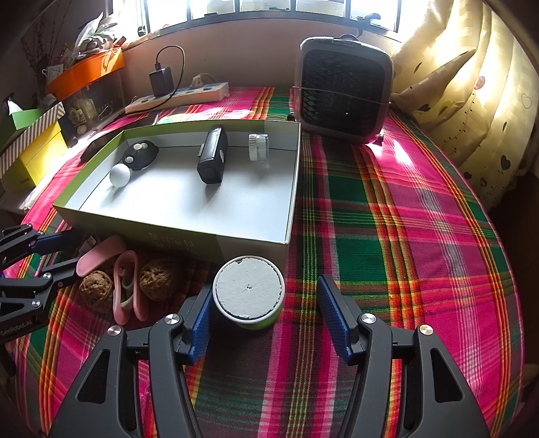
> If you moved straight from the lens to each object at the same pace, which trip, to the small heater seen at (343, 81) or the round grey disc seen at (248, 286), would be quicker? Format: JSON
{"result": "the round grey disc"}
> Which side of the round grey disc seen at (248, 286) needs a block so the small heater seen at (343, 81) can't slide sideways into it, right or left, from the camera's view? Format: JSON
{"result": "right"}
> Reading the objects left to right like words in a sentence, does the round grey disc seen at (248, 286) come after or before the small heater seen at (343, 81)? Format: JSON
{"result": "before"}
